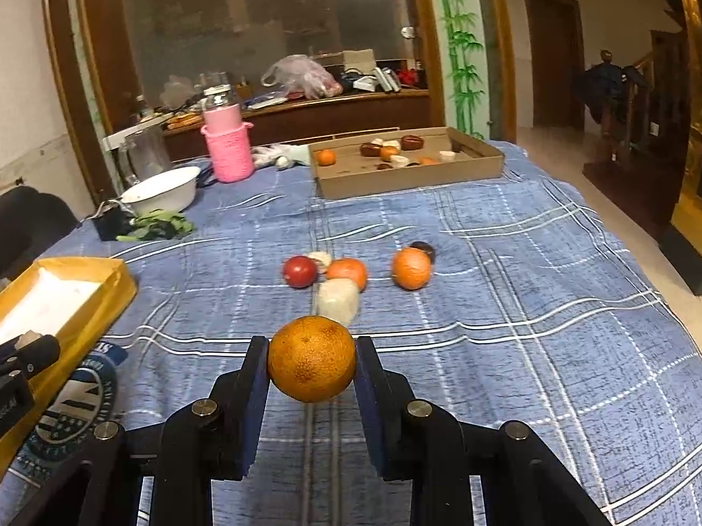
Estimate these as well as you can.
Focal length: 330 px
Operator: If a horizontal line swept up the image from its bottom edge, which would it touch first, the pink cup at (x=228, y=149) or the orange at (x=311, y=353)?
Robot: the orange
Operator: Which way should I slide the picture under the crop box to centre the pink cup at (x=228, y=149), left or right?
Robot: right
Operator: Gust hitting the pink cup at (x=228, y=149) on its outward-facing side: would it move right or left in the photo?
Robot: right
